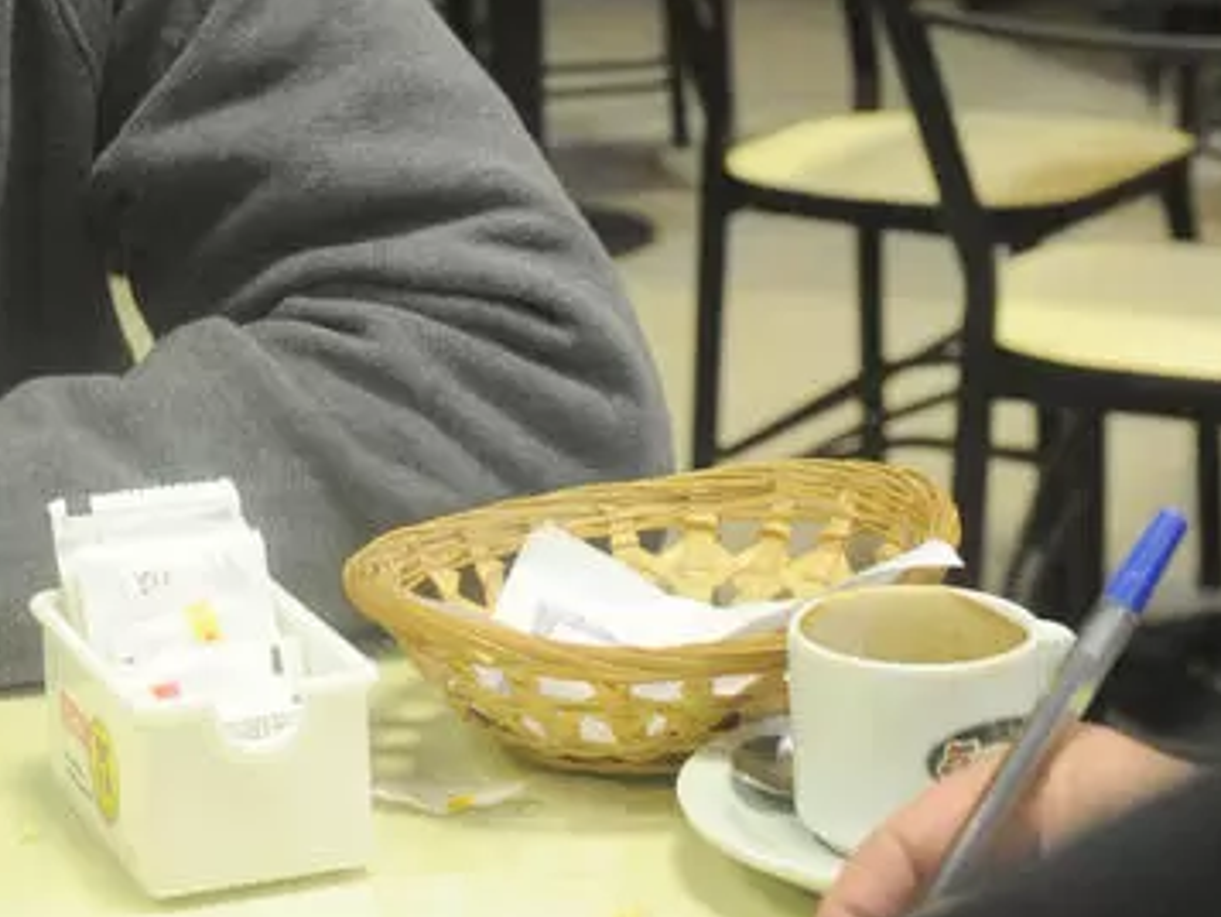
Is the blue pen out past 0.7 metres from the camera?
Yes

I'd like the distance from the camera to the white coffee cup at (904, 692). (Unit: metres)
1.32 metres

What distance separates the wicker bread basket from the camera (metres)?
1.51 metres

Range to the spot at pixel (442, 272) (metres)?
1.64 metres

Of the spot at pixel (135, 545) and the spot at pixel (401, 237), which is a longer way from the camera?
The spot at pixel (401, 237)

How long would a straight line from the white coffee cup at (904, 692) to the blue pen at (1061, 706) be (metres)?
0.10 metres

